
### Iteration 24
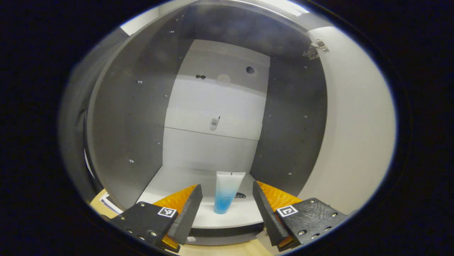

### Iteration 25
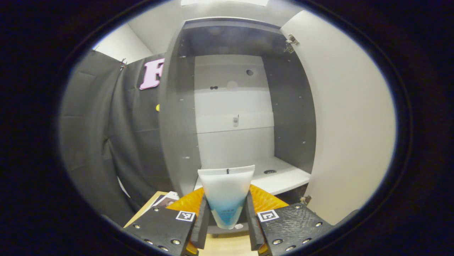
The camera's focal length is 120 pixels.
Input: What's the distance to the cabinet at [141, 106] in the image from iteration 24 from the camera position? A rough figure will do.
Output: 17 centimetres
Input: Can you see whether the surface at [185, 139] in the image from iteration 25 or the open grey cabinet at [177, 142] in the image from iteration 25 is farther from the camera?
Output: the surface at [185, 139] in the image from iteration 25
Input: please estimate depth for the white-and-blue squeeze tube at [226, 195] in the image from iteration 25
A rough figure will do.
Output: 9 centimetres
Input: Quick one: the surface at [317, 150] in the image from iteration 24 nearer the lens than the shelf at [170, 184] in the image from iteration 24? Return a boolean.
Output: true
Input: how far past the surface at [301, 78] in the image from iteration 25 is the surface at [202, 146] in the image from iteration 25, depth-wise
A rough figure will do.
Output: 21 centimetres
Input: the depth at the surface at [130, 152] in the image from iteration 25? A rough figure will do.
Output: 55 centimetres
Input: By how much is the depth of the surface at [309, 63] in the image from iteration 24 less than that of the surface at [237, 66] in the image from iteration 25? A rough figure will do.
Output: 29 centimetres
